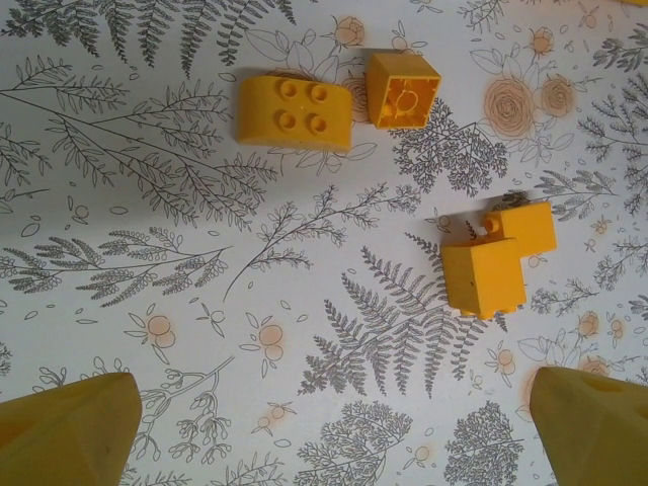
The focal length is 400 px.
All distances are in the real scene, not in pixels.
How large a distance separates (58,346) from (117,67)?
14.1 cm

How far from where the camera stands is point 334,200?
0.227 metres

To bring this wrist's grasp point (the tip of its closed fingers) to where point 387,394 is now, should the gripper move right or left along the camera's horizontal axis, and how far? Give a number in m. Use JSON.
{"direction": "right", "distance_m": 0.034}

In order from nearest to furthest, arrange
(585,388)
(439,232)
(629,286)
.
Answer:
(585,388)
(439,232)
(629,286)

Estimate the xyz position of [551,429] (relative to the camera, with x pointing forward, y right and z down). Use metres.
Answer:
(0.087, 0.050, 0.041)

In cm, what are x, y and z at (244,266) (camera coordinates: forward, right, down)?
(21.3, -4.5, 1.2)

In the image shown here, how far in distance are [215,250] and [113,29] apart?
0.122m

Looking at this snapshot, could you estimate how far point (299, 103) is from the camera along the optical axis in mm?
202

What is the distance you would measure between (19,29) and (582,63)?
0.341 metres

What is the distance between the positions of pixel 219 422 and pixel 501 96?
26.4 centimetres

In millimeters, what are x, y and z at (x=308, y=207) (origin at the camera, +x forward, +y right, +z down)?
(223, -11, -21)

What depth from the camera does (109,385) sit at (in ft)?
0.273

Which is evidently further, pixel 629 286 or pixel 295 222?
pixel 629 286

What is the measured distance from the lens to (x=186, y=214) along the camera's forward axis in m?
0.206

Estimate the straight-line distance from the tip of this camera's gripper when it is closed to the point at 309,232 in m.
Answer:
0.136

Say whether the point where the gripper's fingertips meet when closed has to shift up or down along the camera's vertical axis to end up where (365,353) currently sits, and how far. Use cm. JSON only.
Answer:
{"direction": "down", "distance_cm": 3.0}

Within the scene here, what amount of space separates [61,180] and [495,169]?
0.249 meters

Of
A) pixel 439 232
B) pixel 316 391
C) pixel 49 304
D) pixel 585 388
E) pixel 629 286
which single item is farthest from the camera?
pixel 629 286

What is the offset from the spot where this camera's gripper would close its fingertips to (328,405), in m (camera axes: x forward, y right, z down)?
(0.132, -0.001, 0.058)

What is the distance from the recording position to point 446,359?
246 millimetres

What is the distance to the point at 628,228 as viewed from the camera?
11.34 inches

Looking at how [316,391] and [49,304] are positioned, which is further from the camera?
[316,391]

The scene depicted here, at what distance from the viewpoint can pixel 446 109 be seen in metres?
0.248

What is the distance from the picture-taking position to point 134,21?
199 millimetres

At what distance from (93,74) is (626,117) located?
0.350m

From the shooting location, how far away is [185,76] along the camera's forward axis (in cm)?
20.6

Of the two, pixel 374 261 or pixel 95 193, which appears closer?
pixel 95 193
